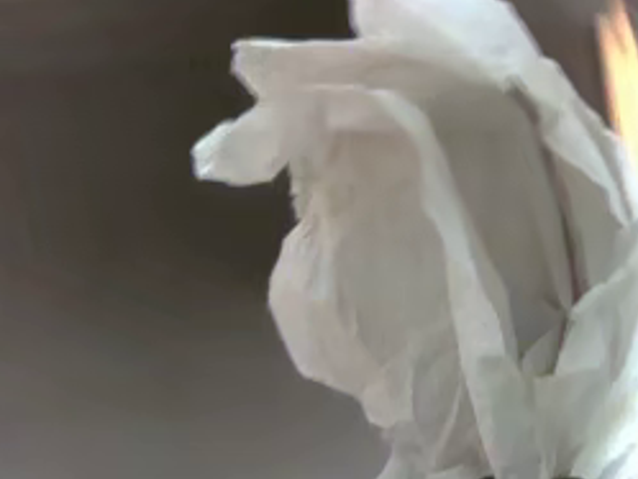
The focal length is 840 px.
1. Need depth of the point at x=78, y=103 from the camera.
The point at x=78, y=103 has a depth from the camera of 19.6 centimetres.
2. Checking: how far is the point at x=444, y=47 from my camera right now?
Measured from the camera, the point at x=444, y=47 is 9.8 centimetres away.
3. Does the point at x=293, y=416 appear deeper in the image than the point at x=595, y=452?
Yes.
4. The point at x=8, y=254 is how far from the camera?
The distance from the camera to the point at x=8, y=254 is 19.2 centimetres.
5. Range to the point at x=185, y=324?
The z-distance from the camera to the point at x=185, y=324 is 19.0 centimetres.
6. What distance separates the point at x=265, y=300 from the camera?
The distance from the camera to the point at x=265, y=300 is 19.1 centimetres.
7. Distance, the point at x=185, y=324 to the point at x=8, y=254?
Straight-line distance, the point at x=185, y=324 to the point at x=8, y=254: 3.8 centimetres.
